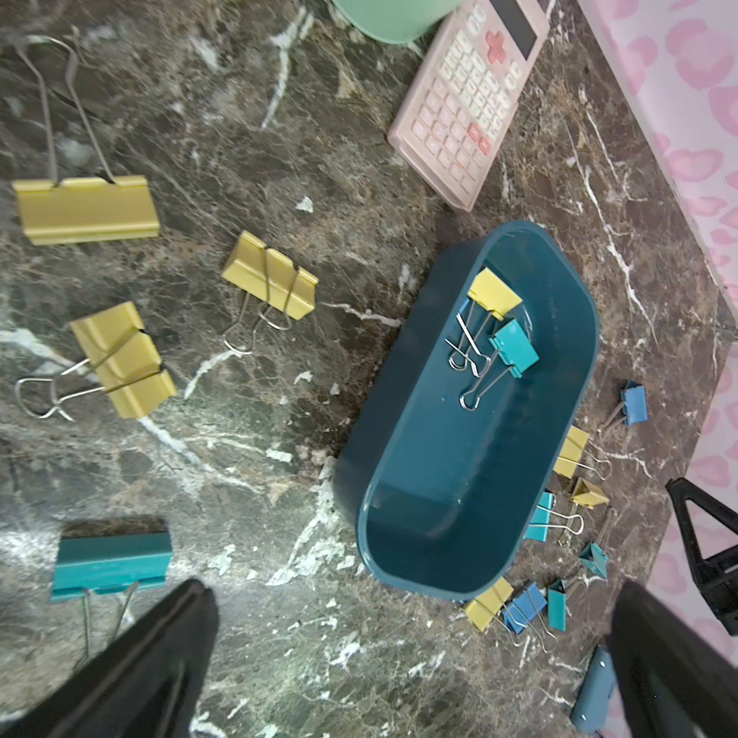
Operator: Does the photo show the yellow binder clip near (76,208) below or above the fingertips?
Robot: Above
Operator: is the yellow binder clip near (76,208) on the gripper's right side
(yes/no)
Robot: No
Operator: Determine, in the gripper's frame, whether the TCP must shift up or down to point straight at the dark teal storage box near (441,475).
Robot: Down
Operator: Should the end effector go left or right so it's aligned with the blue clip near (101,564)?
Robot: Left
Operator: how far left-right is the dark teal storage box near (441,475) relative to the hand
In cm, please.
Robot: Right: 2.8 cm
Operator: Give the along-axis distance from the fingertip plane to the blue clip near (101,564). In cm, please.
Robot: 8.2 cm
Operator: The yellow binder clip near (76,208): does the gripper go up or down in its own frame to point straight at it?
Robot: Up
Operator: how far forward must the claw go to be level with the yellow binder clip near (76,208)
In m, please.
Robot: 0.134 m
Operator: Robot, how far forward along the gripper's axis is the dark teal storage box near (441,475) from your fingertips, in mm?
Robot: 218 mm
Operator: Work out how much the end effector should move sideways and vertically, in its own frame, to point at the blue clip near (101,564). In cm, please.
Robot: Left: 15.6 cm, down: 8.9 cm
